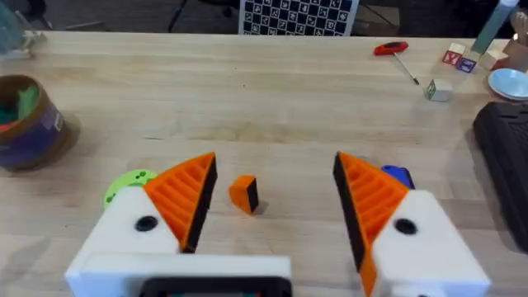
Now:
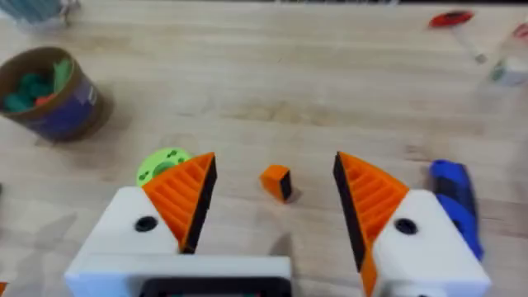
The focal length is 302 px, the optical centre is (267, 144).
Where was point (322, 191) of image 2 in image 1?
[286, 202]
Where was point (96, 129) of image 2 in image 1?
[60, 155]
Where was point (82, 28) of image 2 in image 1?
[46, 60]
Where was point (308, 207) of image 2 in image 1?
[275, 217]
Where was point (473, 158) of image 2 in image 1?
[413, 164]
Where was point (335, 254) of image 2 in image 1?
[301, 259]
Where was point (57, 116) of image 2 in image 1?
[20, 142]
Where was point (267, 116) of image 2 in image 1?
[233, 136]
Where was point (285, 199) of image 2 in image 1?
[252, 210]
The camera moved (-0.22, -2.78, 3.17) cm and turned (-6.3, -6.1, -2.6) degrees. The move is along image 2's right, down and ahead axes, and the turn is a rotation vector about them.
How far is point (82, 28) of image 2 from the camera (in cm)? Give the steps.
Match in image 1: (46, 60)
Lens distortion: small
Corrected for the turn = (46, 60) rotated by (6.3, 6.1, 2.6) degrees = (89, 21)
Shift in x = 89 − 82 = 7 px, too small to triangulate
Depth by eye ≈ 67.4 cm
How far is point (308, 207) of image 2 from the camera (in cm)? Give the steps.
Match in image 1: (275, 217)
Lens distortion: small
Corrected for the turn = (275, 217) rotated by (6.3, 6.1, 2.6) degrees = (304, 184)
Shift in y = 184 − 207 = -23 px
Pixels from centre = 184 − 144 = 40 px
Depth = (focal length × move down − pixels from centre × move ahead) ÷ shift = (302 × (-2.78) − 40 × 3.17) ÷ (-23) = (-839.56 − 126.8) ÷ (-23) = -966.36 ÷ (-23) = 42.0 cm
